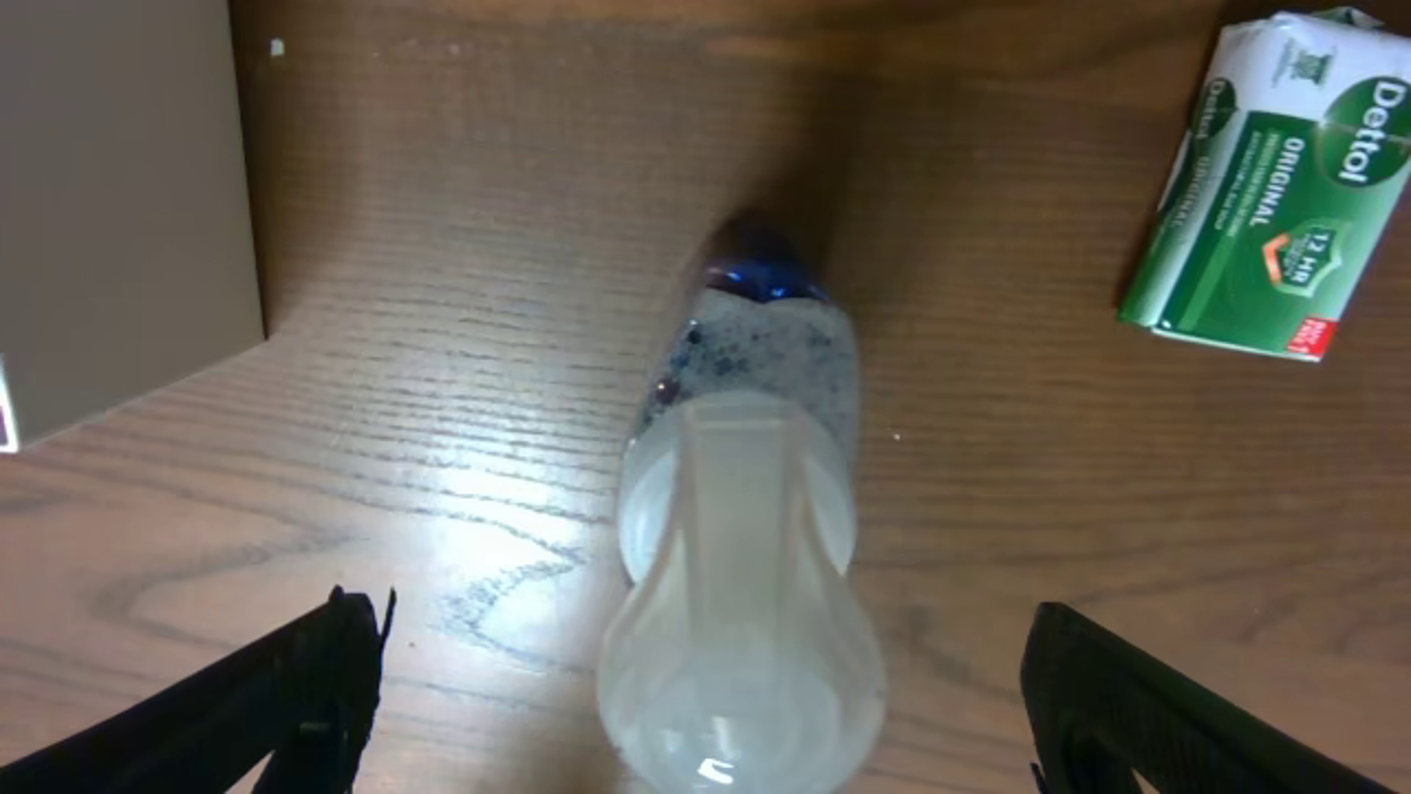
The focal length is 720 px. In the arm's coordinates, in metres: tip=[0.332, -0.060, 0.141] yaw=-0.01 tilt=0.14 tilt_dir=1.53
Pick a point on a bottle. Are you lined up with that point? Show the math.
Bottle: at (741, 671)
Going straight down, the gripper lands at: (697, 656)
Gap right in the picture ~ 0.005 m
Gap up in the picture ~ 0.007 m (as if seen from straight overhead; perspective puts the point's pixel below the landing spot)
Picture right, in the arm's axes = (cos(yaw), sin(yaw)) = (cos(-0.01), sin(-0.01)) = (1.000, -0.010)
Picture up, in the arm's axes = (-sin(yaw), cos(yaw)) = (0.010, 1.000)
Move = gap right * picture right + gap up * picture up = 0.005 * (1.000, -0.010) + 0.007 * (0.010, 1.000) = (0.005, 0.007) m
Target = tip + move = (0.332, -0.060) + (0.005, 0.007) = (0.337, -0.053) m
Distance to move = sqrt(0.005**2 + 0.007**2) = 0.009 m
Lined up (within 0.02 m)? 0.009 < 0.02, so yes
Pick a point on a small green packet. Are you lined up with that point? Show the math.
Small green packet: at (1290, 173)
Going straight down, the gripper lands at: (697, 656)
Gap right in the picture ~ 0.157 m
Gap up in the picture ~ 0.064 m
Picture right, in the arm's axes = (cos(yaw), sin(yaw)) = (cos(-0.01), sin(-0.01)) = (1.000, -0.010)
Picture up, in the arm's axes = (-sin(yaw), cos(yaw)) = (0.010, 1.000)
Move = gap right * picture right + gap up * picture up = 0.157 * (1.000, -0.010) + 0.064 * (0.010, 1.000) = (0.158, 0.062) m
Target = tip + move = (0.332, -0.060) + (0.158, 0.062) = (0.490, 0.002) m
Distance to move = sqrt(0.158**2 + 0.062**2) = 0.170 m
Lined up (within 0.02 m)? 0.170 >= 0.02, so no
